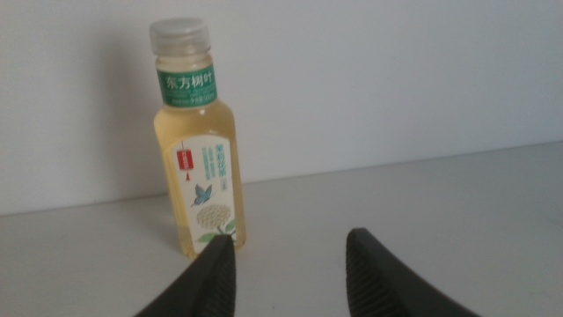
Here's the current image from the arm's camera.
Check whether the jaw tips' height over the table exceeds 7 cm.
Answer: Yes
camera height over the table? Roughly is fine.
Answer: About 27 cm
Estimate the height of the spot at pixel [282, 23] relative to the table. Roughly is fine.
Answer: About 19 cm
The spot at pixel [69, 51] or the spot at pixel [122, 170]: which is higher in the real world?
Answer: The spot at pixel [69, 51]
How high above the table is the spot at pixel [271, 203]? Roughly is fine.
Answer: About 0 cm
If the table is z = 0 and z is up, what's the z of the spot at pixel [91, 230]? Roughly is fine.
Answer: About 0 cm
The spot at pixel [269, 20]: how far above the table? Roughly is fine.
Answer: About 19 cm
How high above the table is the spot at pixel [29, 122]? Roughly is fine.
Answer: About 11 cm
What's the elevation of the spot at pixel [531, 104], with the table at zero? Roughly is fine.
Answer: About 7 cm
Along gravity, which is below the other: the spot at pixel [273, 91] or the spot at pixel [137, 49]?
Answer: The spot at pixel [273, 91]
